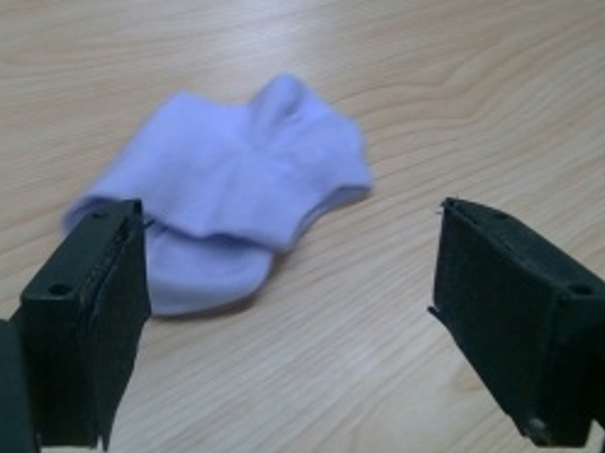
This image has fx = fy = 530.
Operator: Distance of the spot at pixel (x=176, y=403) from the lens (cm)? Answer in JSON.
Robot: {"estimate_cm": 16.7}
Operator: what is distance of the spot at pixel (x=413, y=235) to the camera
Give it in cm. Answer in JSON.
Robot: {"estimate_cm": 22.1}
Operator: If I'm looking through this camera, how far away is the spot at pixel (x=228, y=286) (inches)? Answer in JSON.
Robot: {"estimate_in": 7.1}
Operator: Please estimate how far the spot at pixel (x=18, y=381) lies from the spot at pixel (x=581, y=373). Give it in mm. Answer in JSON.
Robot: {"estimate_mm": 72}
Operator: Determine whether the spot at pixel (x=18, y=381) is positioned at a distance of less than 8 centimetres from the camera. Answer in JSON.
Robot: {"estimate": true}
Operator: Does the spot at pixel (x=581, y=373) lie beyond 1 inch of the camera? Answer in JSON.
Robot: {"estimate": true}
